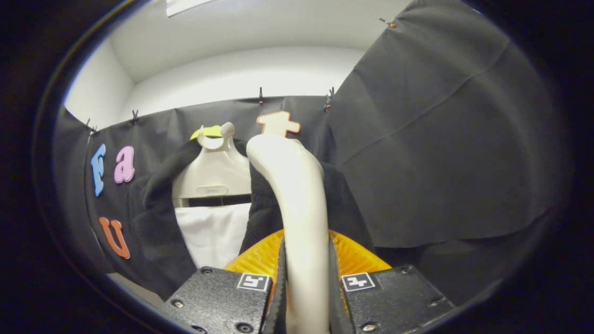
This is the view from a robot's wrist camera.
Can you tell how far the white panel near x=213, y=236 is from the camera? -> Approx. 181mm.
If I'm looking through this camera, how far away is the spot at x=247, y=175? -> Approx. 227mm.
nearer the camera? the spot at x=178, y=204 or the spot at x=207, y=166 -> The spot at x=178, y=204.
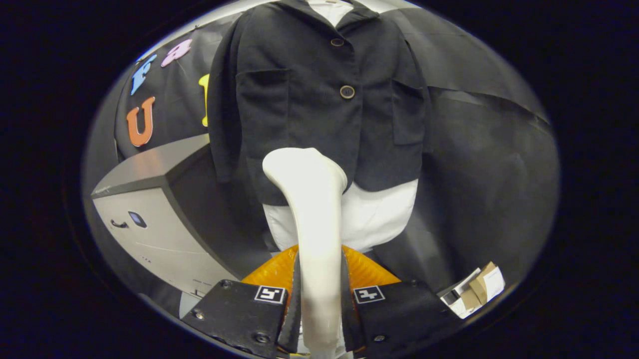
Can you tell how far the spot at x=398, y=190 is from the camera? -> Approx. 292mm.
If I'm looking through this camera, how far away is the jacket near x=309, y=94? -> Approx. 194mm.
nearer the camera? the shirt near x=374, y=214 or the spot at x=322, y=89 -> The spot at x=322, y=89.
